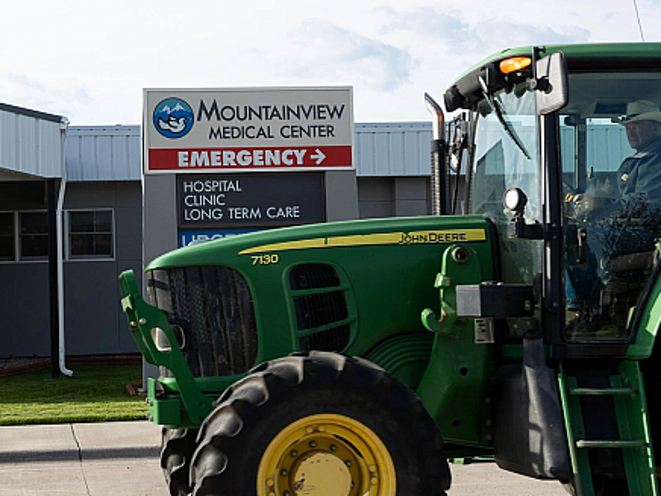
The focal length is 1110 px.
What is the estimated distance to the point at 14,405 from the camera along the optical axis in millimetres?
14800

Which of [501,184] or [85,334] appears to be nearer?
[501,184]

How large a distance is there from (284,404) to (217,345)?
106cm

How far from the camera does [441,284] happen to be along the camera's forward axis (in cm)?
627

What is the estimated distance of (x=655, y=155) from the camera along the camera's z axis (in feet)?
21.4

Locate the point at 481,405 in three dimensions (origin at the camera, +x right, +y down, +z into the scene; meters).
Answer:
(0.85, 0.89, 6.41)

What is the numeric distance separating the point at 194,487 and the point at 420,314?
5.66 feet

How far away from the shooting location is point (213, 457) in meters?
5.39

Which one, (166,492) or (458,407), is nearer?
(458,407)

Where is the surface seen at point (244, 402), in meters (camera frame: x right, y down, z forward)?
(-0.42, 0.76, 5.45)

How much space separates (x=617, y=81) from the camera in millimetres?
6460

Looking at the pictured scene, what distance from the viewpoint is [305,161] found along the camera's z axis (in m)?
16.3

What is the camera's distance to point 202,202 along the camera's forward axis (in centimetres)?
1613

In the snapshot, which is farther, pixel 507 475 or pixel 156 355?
pixel 507 475

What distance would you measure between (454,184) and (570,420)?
2.03 m

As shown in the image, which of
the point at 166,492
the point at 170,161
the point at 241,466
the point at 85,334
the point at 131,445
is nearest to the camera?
the point at 241,466

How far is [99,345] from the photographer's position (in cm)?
2236

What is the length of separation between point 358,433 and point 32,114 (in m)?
14.7

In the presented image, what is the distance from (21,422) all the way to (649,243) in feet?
29.9

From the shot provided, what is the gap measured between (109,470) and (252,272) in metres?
4.94

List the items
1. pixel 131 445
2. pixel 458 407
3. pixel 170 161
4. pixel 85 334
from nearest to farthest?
pixel 458 407, pixel 131 445, pixel 170 161, pixel 85 334

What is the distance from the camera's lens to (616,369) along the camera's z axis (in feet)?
20.5

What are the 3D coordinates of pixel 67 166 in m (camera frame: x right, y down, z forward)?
(-5.27, -1.64, 21.96)
